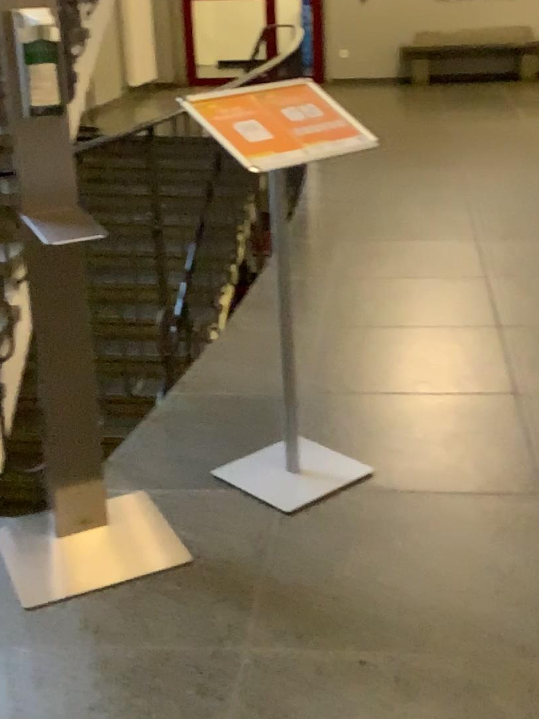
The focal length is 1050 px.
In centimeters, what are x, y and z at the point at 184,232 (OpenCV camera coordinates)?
(-30, -45, 370)

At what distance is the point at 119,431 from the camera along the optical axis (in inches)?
124

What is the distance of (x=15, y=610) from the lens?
7.96ft

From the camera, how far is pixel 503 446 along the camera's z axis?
3.08 metres

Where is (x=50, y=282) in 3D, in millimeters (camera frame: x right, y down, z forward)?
(-514, -183, 2485)

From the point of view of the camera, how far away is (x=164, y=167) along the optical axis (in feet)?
11.6

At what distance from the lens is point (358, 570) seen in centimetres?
251

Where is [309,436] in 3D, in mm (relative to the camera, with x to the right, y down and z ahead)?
(121, 230, 3211)

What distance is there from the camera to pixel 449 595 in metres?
2.40

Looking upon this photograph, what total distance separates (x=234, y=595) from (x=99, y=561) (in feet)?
1.17

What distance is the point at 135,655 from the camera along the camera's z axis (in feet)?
7.38

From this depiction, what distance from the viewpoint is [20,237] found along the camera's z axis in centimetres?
260

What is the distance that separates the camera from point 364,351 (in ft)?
12.6

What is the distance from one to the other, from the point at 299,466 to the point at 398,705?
3.41 feet
